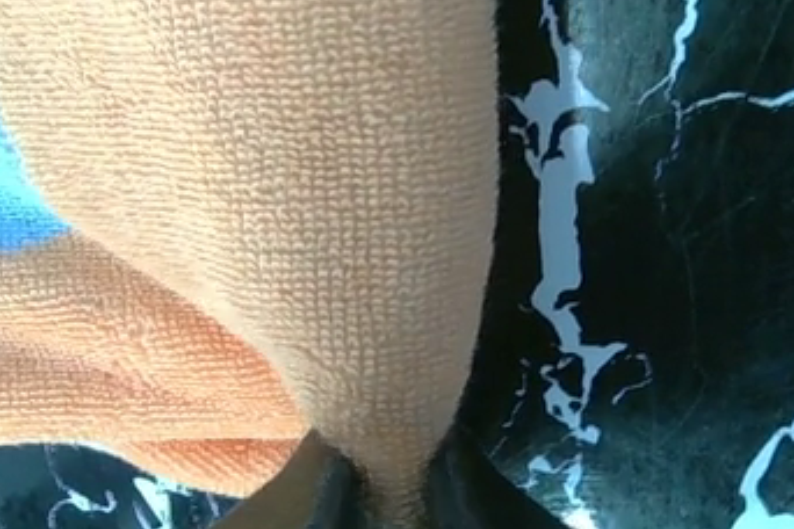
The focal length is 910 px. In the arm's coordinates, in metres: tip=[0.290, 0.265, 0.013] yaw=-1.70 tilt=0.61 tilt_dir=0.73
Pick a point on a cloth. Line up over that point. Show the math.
Cloth: pixel (75, 54)
Spot straight below the gripper: (406, 408)
Gap right in the image ≈ -0.037 m
Gap up in the image ≈ 0.060 m
Image right, in the arm's axes = (cos(yaw), sin(yaw)) = (cos(-1.70), sin(-1.70)) = (-0.129, -0.992)
Image up, in the arm's axes = (-sin(yaw), cos(yaw)) = (0.992, -0.129)
Move = gap right × image right + gap up × image up = -0.037 × (-0.129, -0.992) + 0.060 × (0.992, -0.129) = (0.064, 0.029) m
Target = tip + move = (0.290, 0.265) + (0.064, 0.029) = (0.354, 0.294) m
Distance to move = √(0.064² + 0.029²) = 0.070 m
Lined up before moving (within 0.02 m)? 0.070 ≥ 0.02, so no
